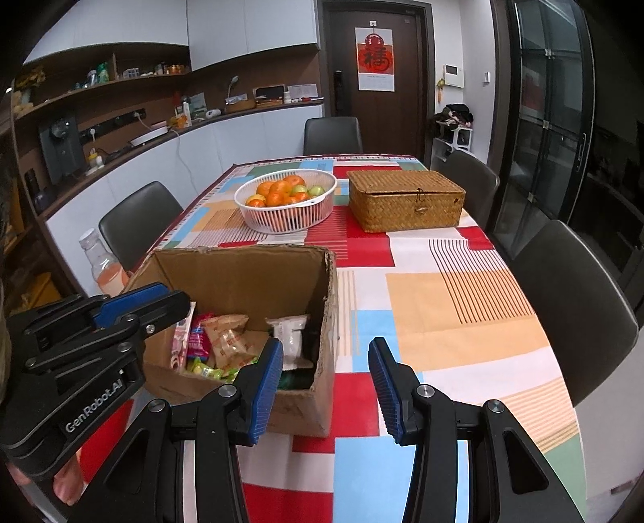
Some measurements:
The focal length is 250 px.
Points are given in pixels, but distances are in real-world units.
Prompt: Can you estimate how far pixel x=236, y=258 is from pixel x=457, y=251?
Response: roughly 42.7 centimeters

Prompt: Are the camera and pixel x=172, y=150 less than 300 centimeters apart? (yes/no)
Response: Yes.

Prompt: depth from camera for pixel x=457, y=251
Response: It's roughly 46.6 centimeters from the lens.

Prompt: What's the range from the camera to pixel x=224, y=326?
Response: The depth is 30.3 centimeters.

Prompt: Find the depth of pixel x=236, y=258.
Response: Estimated at 25.7 centimeters.

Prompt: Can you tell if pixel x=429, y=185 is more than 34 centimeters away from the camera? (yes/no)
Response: Yes.

